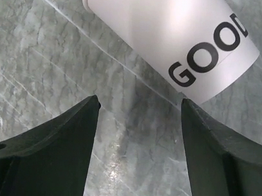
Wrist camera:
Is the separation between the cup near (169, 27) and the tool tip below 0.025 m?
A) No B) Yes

A) No

